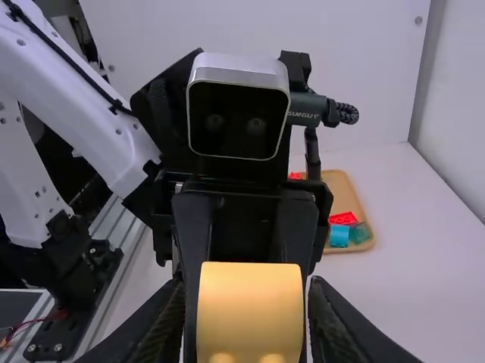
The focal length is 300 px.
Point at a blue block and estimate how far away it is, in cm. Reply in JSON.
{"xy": [339, 232], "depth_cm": 53.7}
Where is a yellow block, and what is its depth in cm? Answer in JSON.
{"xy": [250, 306], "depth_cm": 8.6}
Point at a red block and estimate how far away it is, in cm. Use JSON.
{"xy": [345, 218], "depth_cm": 58.1}
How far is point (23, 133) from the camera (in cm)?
32.5
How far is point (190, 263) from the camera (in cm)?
11.9
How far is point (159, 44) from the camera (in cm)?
68.0
